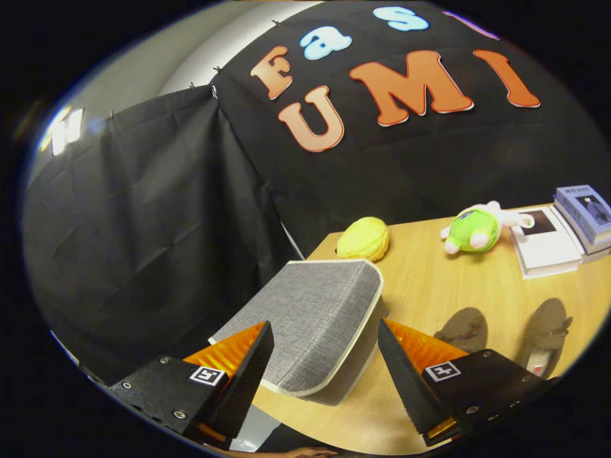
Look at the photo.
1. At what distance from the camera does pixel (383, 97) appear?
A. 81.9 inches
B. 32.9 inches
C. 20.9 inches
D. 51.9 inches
C
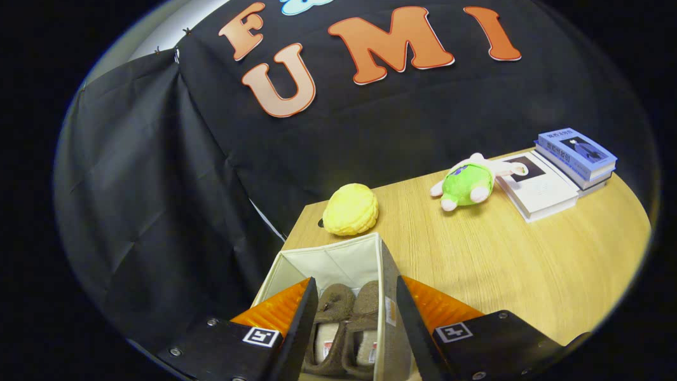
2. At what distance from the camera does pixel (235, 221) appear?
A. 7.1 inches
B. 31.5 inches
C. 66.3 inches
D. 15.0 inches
B
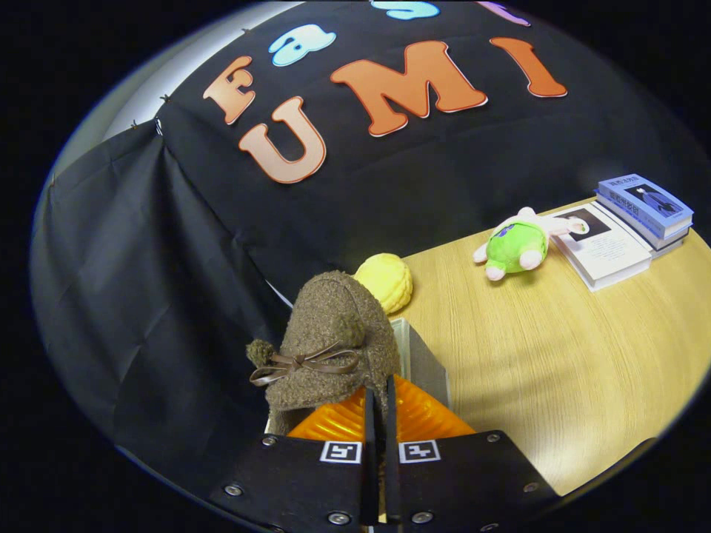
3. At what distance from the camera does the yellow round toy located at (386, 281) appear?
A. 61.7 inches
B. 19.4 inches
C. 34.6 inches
B
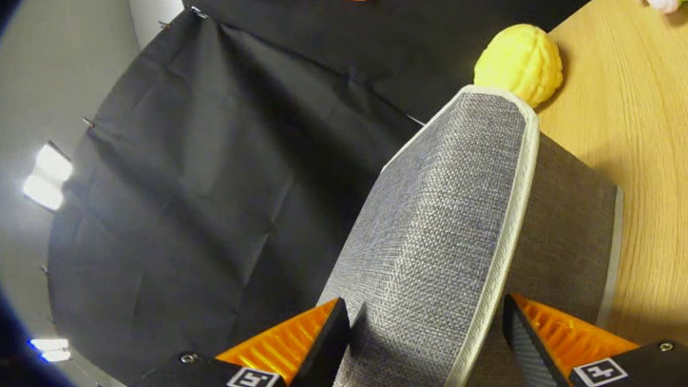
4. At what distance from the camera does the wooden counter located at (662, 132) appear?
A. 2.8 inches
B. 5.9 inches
B
